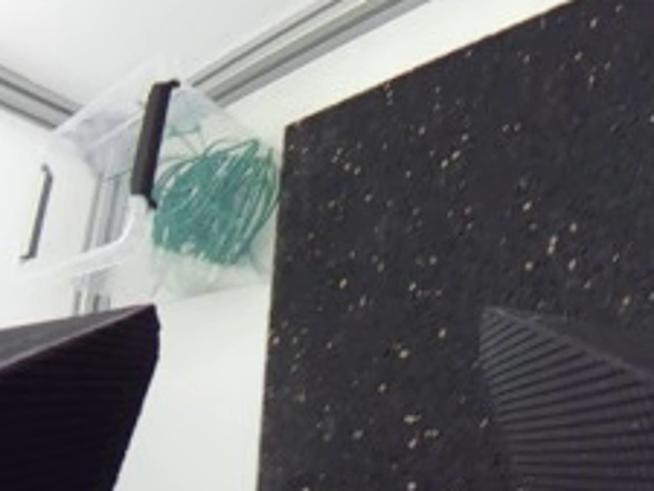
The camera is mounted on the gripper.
- measured depth of the spot at 521,30 (centimeters): 48.9
- measured depth of the spot at 483,175 (centimeters): 48.1
- measured depth of the spot at 30,460 (centimeters): 7.1
- measured depth of the spot at 370,24 (centimeters): 63.5
- measured depth of the spot at 457,373 (centimeters): 45.1
- measured depth of the spot at 437,106 (centimeters): 53.2
